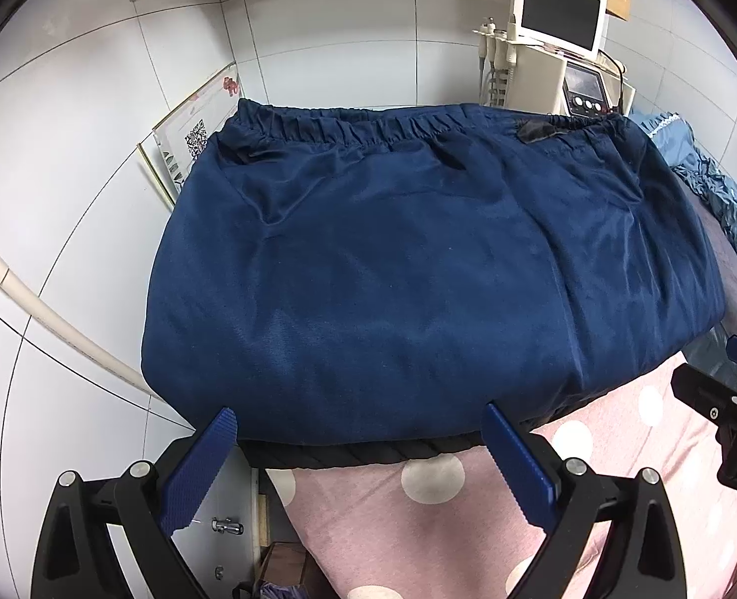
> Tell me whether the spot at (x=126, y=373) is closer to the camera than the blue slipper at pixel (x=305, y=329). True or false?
I don't see a blue slipper.
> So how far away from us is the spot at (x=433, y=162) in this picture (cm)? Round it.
23 cm
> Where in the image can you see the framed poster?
(x=191, y=136)
